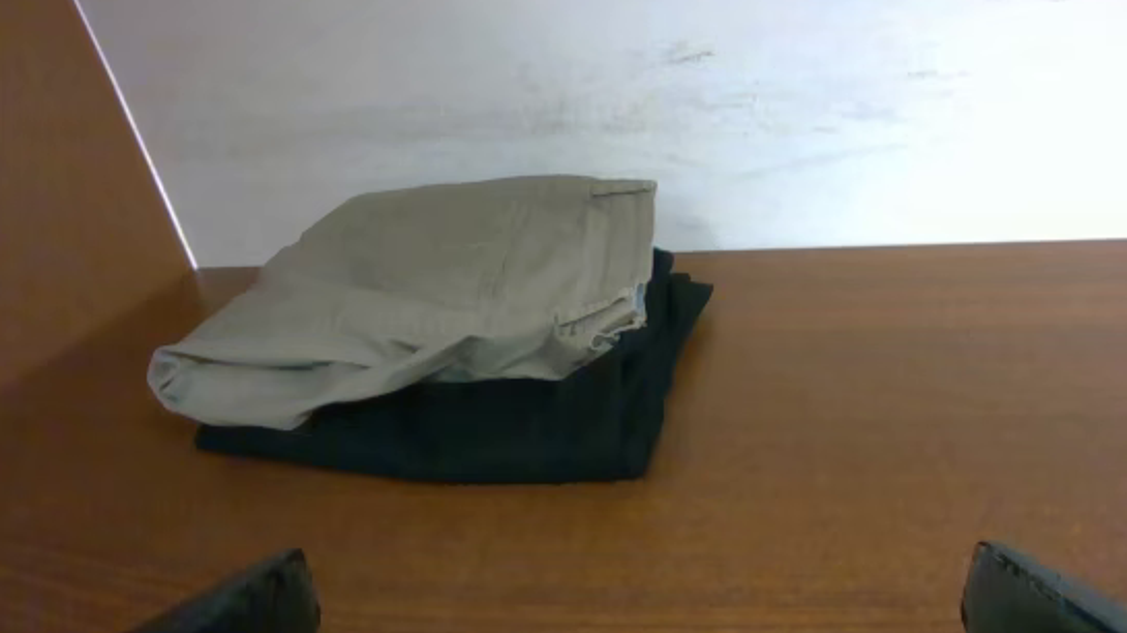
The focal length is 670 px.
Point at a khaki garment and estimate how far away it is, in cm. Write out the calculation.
Location: (458, 280)
Edges: (187, 337), (650, 251)
Apparent size = sqrt((650 - 187)^2 + (337 - 251)^2) = 471 px
Physical size: about 29.1 cm
Distance = focal length * physical size / apparent size = 670 * 29.1 / 471 = 41.4 cm
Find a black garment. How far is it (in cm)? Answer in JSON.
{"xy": [493, 431], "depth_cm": 36.4}
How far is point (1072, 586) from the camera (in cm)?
7.7
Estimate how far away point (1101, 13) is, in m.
0.498
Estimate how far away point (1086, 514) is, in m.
0.319
